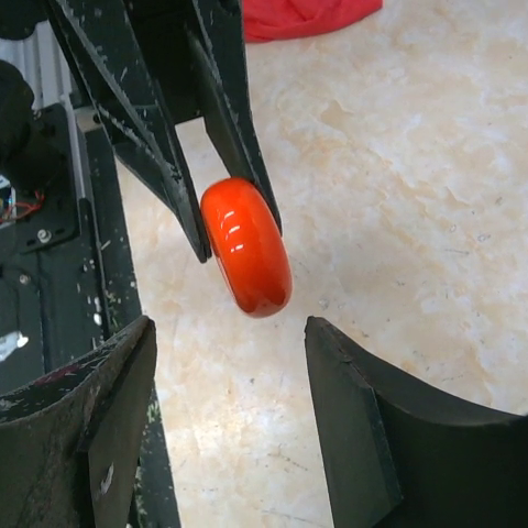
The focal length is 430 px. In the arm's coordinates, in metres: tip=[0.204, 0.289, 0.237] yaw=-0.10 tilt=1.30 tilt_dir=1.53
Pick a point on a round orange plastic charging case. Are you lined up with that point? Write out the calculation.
Round orange plastic charging case: at (240, 224)
Spot straight below the gripper: (291, 402)
Gap right in the image ≈ 0.008 m, ignoring height (the point only appears left of the landing spot because of the viewpoint)
Gap up in the image ≈ 0.024 m
Image right, in the arm's axes = (cos(yaw), sin(yaw)) = (cos(-0.10), sin(-0.10)) = (0.995, -0.100)
Image up, in the arm's axes = (-sin(yaw), cos(yaw)) = (0.100, 0.995)
Move = gap right × image right + gap up × image up = 0.008 × (0.995, -0.100) + 0.024 × (0.100, 0.995) = (0.010, 0.023) m
Target = tip + move = (0.204, 0.289) + (0.010, 0.023) = (0.214, 0.312) m
Distance to move = √(0.010² + 0.023²) = 0.025 m
Lined up (within 0.02 m)? 0.025 ≥ 0.02, so no
